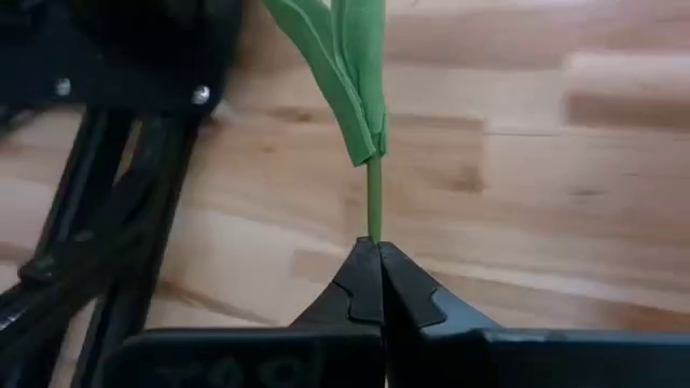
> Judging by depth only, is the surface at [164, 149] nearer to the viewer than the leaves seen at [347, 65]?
No.
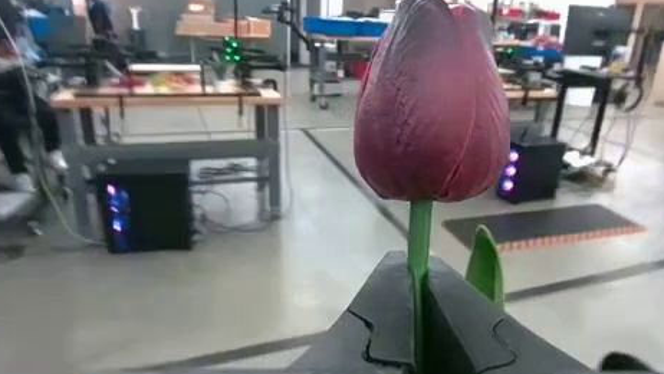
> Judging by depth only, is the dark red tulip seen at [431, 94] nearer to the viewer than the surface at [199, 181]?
Yes.
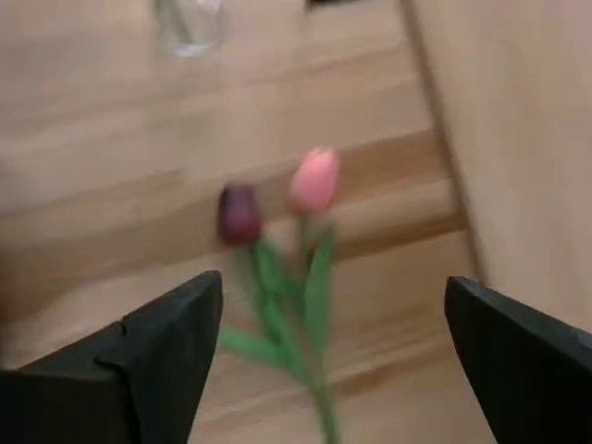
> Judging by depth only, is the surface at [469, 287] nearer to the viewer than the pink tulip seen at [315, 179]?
Yes.
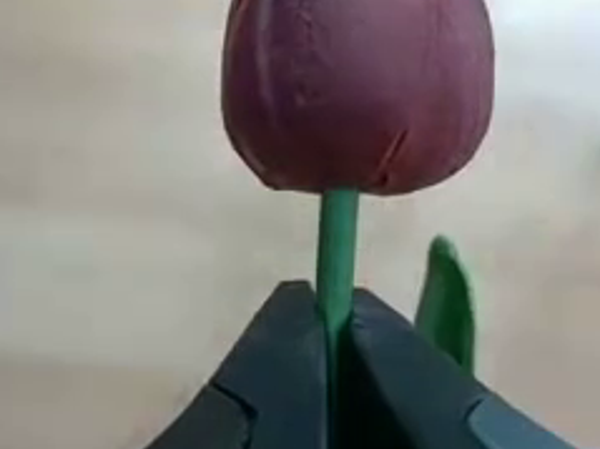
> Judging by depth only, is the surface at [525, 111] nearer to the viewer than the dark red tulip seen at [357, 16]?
No.
